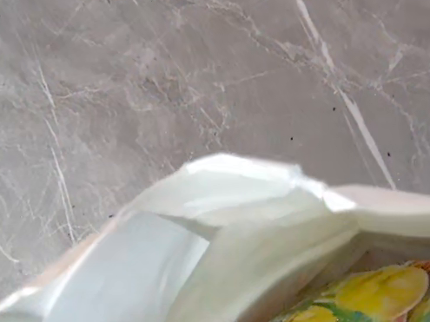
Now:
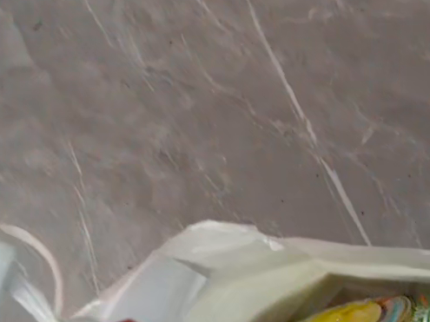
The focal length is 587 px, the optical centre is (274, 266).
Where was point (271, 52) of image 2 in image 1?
out of view
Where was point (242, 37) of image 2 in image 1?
out of view
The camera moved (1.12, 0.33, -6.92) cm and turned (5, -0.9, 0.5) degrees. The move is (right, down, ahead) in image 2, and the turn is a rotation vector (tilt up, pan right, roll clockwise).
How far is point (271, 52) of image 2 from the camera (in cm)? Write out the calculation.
Same point in image 1: out of view, so can't triangulate
Depth by eye ≈ 51.1 cm
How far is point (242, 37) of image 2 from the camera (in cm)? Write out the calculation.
Same point in image 1: out of view, so can't triangulate
Depth by eye ≈ 52.3 cm
